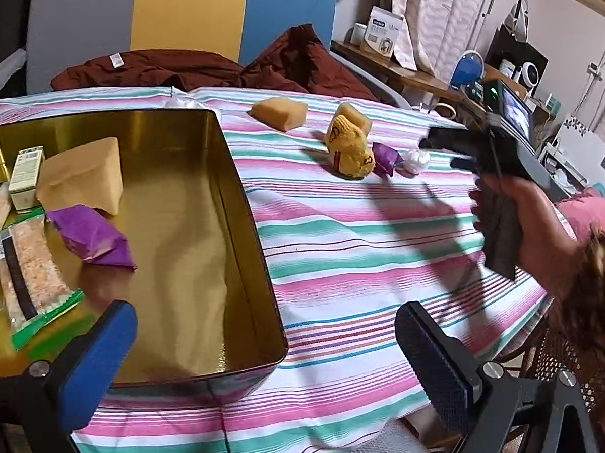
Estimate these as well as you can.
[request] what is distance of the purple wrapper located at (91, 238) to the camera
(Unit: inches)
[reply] 7 inches.
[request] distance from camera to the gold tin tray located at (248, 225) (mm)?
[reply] 212 millimetres.
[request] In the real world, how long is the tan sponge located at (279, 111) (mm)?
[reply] 85 millimetres.
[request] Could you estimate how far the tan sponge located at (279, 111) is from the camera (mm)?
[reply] 433 millimetres.
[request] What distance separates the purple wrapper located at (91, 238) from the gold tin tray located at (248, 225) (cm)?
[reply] 11 centimetres.
